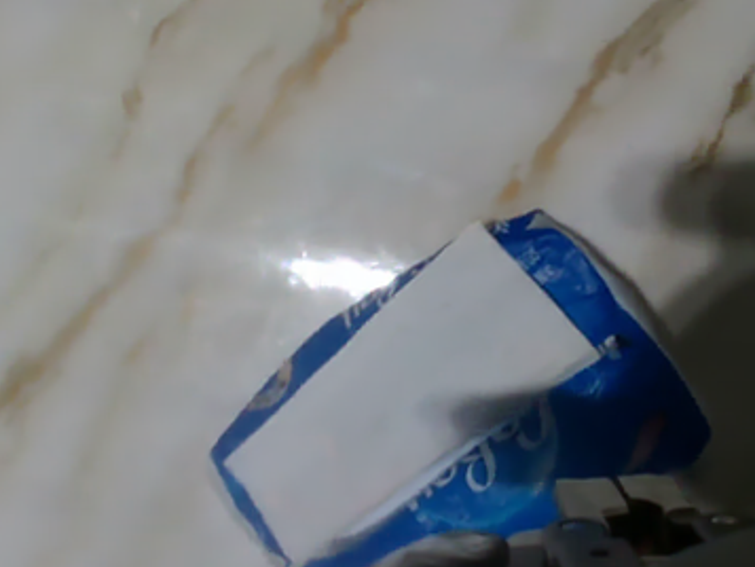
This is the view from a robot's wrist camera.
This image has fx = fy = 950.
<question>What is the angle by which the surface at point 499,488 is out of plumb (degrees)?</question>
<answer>81°</answer>
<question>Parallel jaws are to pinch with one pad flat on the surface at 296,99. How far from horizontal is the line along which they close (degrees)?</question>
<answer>90°</answer>
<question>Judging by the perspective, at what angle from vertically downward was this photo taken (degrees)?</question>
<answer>7°</answer>
